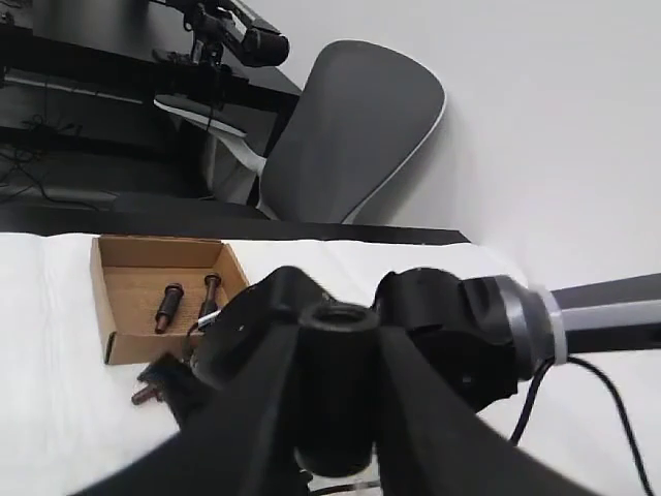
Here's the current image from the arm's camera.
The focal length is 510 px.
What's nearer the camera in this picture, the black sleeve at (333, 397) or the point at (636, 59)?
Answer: the black sleeve at (333, 397)
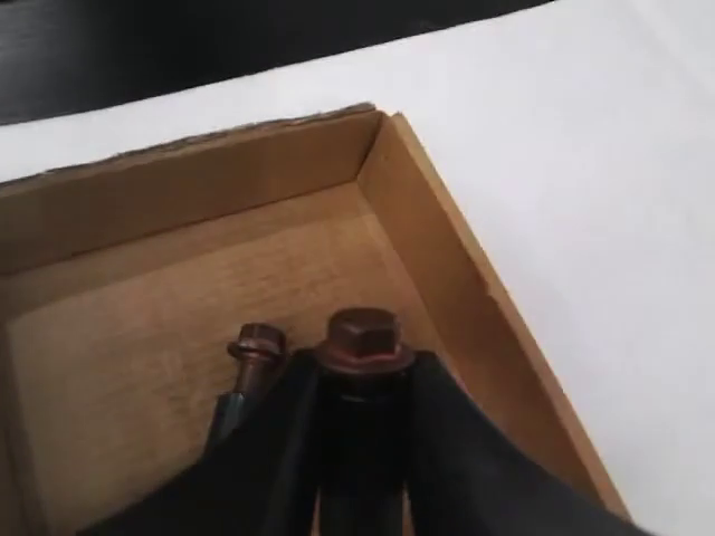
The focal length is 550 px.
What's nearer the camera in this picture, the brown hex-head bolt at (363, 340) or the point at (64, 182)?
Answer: the brown hex-head bolt at (363, 340)
